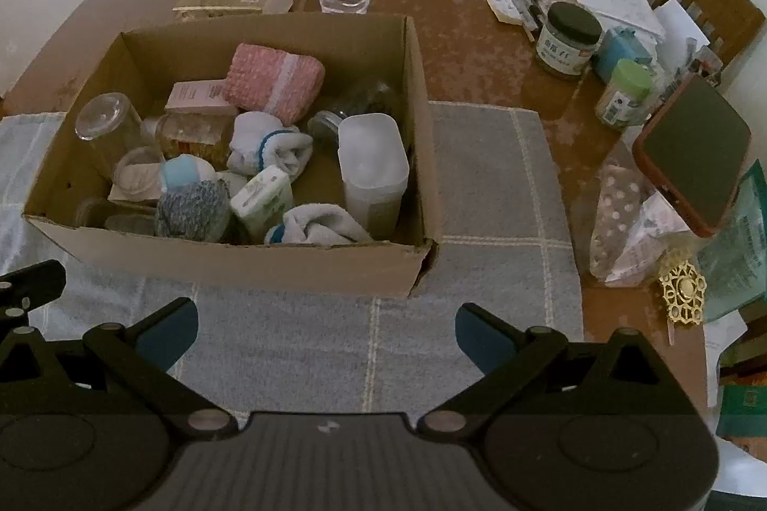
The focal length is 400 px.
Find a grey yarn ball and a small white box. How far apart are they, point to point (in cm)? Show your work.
Grey yarn ball: pixel (194, 211), depth ≈ 26.0 cm
Small white box: pixel (261, 195), depth ≈ 27.8 cm
Offset in the image plane ≈ 4.5 cm
Depth offset = 27.8 - 26.0 = 1.8 cm
Total distance = √(offset in the image plane² + depth offset²) = √(4.5² + 1.8²) = 4.8 cm
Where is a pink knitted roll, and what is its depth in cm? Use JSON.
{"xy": [275, 77], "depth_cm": 34.3}
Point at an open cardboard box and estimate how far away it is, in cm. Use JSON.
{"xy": [245, 262], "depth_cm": 24.4}
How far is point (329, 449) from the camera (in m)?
0.049
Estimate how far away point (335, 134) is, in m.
0.322
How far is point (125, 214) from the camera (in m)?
0.312
